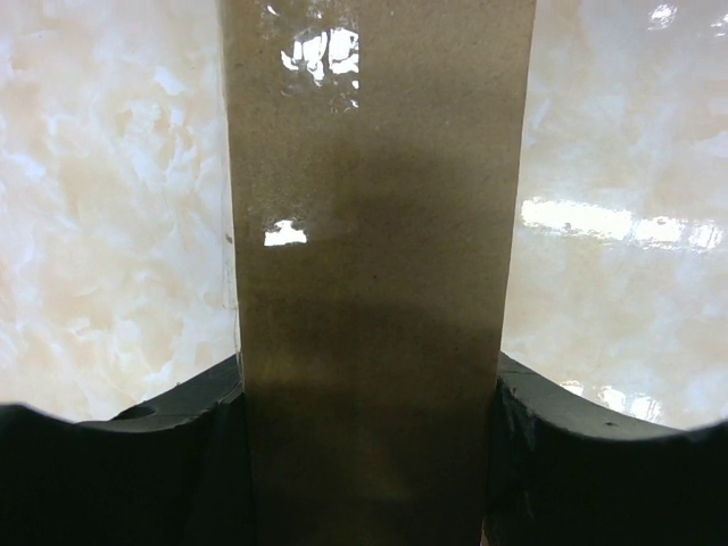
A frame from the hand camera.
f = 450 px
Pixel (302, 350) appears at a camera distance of 8.5 centimetres.
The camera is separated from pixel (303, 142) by 7.6 centimetres.
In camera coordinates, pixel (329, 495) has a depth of 9.3 centimetres.
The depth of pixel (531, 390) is 8.6 centimetres.
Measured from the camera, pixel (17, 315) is 22.7 centimetres away.
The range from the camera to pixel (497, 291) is 8.3 centimetres.
